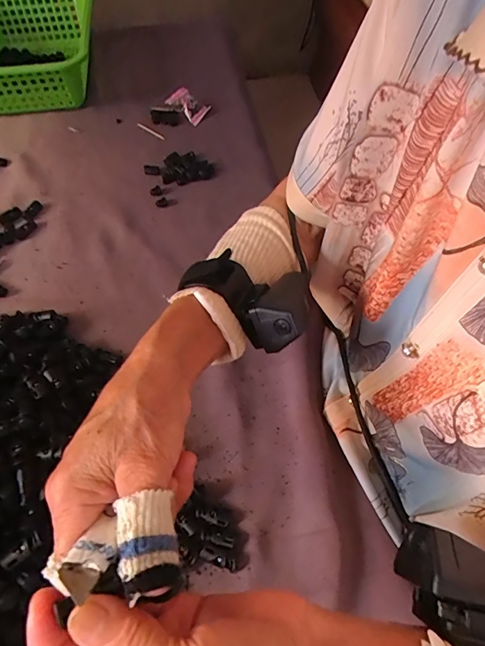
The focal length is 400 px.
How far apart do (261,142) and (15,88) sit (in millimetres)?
373

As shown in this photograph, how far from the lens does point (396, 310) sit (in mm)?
288

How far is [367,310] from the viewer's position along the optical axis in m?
0.295

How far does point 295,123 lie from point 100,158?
4.742 ft

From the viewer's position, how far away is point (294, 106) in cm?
178.8

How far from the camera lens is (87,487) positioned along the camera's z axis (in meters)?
0.187

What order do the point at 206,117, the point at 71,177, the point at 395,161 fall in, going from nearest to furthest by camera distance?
the point at 395,161, the point at 71,177, the point at 206,117

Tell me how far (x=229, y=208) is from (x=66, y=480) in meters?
0.417

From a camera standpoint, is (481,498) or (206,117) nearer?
(481,498)

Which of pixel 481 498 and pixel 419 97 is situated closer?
pixel 419 97

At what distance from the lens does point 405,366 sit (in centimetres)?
28.9

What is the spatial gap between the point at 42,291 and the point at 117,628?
1.193 ft

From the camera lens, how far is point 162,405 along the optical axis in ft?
0.680

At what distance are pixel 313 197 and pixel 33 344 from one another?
28.0cm

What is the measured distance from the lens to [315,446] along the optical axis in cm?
34.0

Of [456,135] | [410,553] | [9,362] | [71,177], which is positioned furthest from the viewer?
[71,177]

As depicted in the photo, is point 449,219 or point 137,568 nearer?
point 137,568

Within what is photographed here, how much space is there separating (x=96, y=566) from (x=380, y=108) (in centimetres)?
27.3

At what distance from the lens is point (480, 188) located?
19.1 centimetres

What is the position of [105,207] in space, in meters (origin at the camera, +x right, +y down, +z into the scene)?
(-0.175, -0.148, 0.517)

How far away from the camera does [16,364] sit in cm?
34.8

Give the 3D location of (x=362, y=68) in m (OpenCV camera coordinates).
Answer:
(0.070, -0.149, 0.236)

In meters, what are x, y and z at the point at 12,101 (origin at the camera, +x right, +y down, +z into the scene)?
(-0.352, -0.341, 0.621)
